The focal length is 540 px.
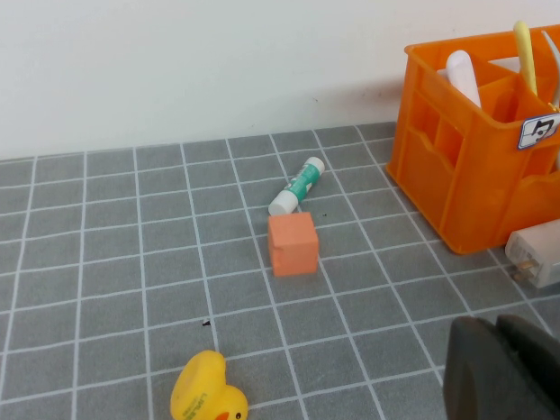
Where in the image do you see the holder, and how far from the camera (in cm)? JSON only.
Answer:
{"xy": [461, 175], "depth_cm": 44.7}

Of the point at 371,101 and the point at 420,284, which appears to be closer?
the point at 420,284

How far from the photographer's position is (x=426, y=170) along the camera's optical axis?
19.82 inches

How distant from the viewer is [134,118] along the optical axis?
605mm

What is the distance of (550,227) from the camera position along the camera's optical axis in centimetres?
47.4

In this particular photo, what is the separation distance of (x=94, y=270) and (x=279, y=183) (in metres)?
0.206

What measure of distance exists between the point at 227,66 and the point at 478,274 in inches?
13.00

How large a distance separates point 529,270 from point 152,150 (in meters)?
0.407

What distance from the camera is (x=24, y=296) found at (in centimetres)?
45.4

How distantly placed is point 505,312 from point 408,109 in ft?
0.659

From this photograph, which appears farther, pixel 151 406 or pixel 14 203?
pixel 14 203

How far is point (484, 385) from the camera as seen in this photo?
8.3 cm

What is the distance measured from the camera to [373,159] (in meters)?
0.609

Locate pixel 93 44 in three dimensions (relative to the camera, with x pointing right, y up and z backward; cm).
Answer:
(-18.5, 16.4, -54.5)

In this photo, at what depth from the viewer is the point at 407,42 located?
609 mm

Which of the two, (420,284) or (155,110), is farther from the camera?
(155,110)

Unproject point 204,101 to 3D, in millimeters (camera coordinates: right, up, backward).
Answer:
(-84, 121, -609)

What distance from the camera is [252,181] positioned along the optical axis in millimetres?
577
